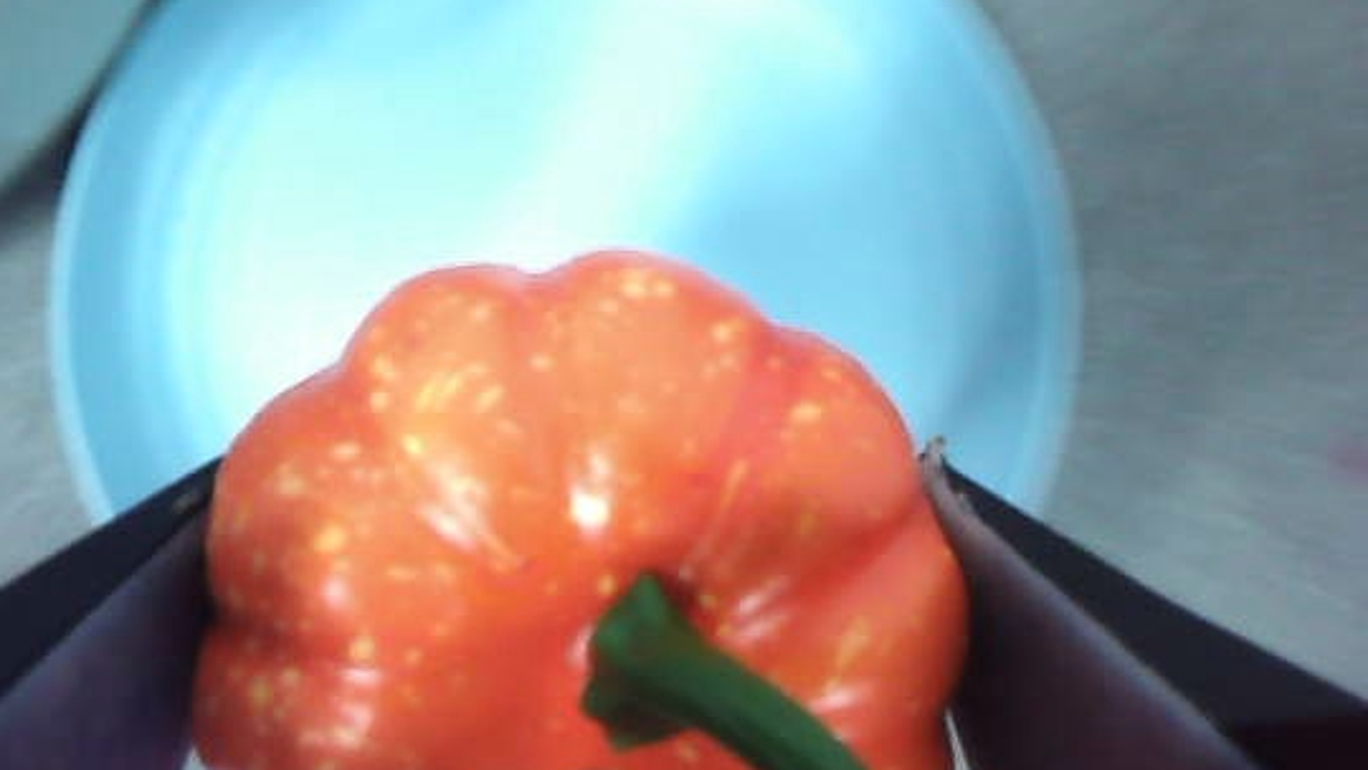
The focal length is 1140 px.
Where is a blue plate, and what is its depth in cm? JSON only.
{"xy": [525, 31], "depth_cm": 25.6}
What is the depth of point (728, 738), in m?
0.081
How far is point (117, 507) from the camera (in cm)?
23.3
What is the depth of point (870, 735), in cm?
9.6
